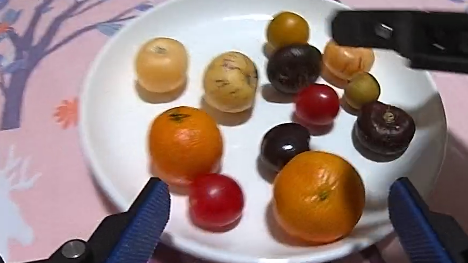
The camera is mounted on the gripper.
[request] The spot occupied by the orange fruit seen at (x=320, y=197) is where the white plate seen at (x=218, y=20) needs to end up; what move in the camera's left/right, up/down and forward/back directions gets it there?
[reply] 7.5 cm to the right / 11.8 cm down / 15.3 cm back.
[request] is the orange fruit seen at (x=320, y=197) less than 2.2 cm across
[reply] No.
